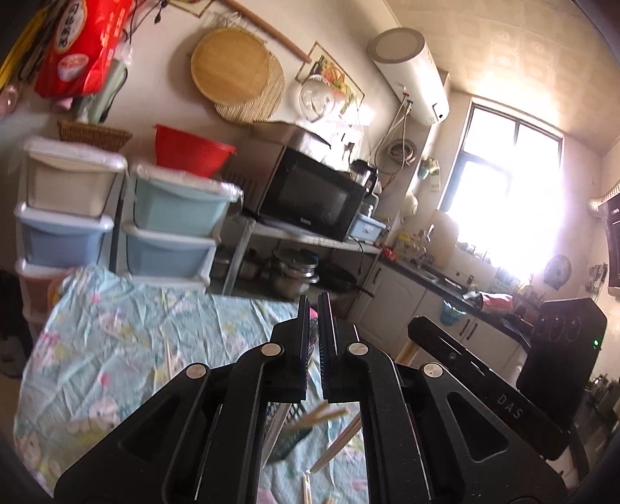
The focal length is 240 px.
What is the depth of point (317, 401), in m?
0.42
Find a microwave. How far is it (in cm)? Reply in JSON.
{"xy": [287, 186], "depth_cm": 80.0}
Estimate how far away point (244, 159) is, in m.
0.89
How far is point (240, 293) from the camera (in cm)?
100.1
